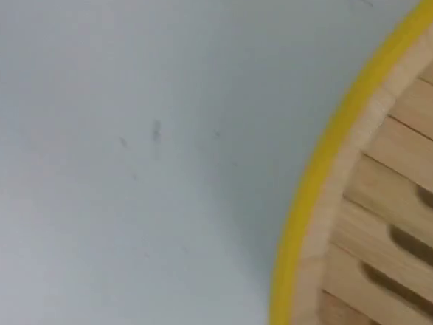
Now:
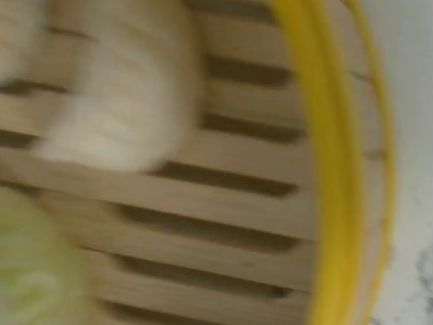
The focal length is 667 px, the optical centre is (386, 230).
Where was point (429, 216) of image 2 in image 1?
out of view
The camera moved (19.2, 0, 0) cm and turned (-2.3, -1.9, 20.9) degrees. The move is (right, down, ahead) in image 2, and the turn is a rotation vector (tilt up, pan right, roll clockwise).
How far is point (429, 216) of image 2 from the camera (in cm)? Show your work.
Same point in image 1: out of view, so can't triangulate
Estimated depth ≈ 20.0 cm
